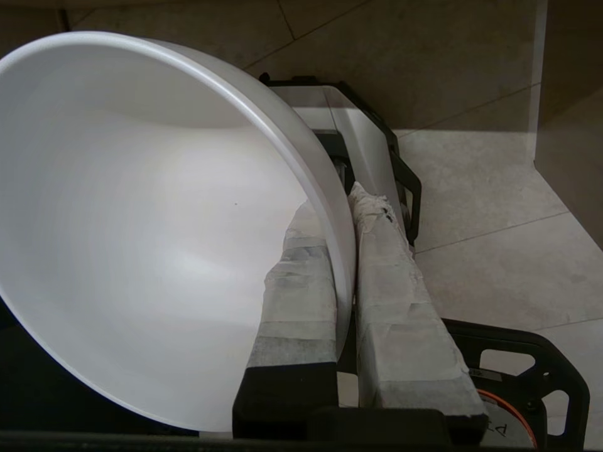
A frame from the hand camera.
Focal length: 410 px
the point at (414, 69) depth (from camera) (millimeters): 964
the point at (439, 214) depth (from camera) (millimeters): 1097
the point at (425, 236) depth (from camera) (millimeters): 1133
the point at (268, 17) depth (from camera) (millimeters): 1007
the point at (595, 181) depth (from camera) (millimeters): 581
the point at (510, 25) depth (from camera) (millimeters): 865
